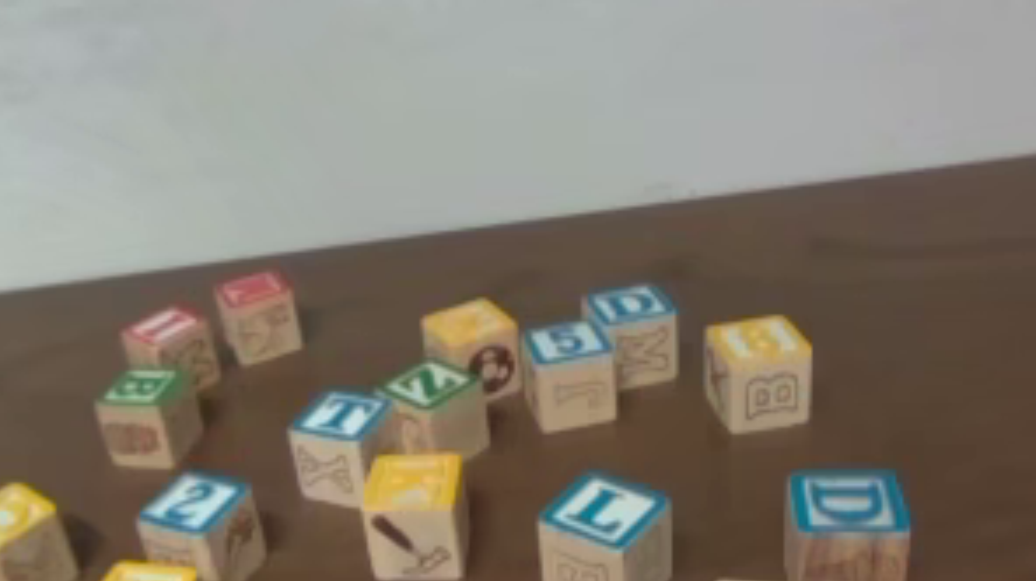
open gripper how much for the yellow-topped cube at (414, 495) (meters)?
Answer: 0.032
